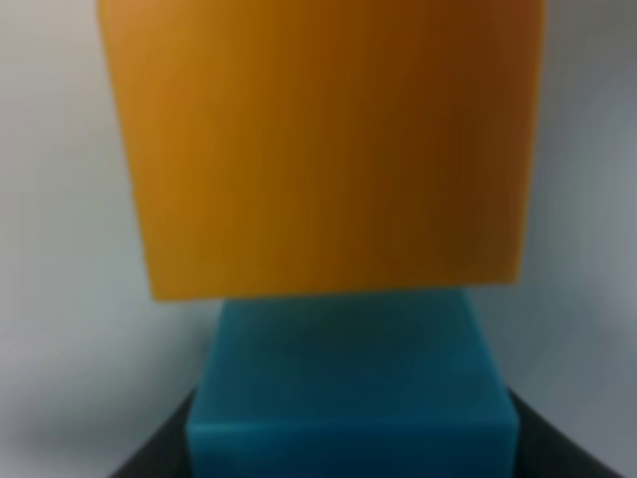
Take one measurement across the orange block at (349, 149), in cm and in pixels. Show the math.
Actual size: about 5.6 cm
Edge pixels: (126, 149), (530, 149)
Size in the image = 530 - 126 = 404 px
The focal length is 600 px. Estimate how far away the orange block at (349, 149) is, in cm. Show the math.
Distance = focal length * actual size / size in the image = 600 * 5.6 / 404 = 8.3 cm
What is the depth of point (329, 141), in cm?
8.4
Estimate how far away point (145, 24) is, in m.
0.077
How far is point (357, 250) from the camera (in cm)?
9.0
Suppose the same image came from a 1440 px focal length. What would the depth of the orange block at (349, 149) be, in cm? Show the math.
Distance = focal length * actual size / size in the image = 1440 * 5.6 / 404 = 20.0 cm
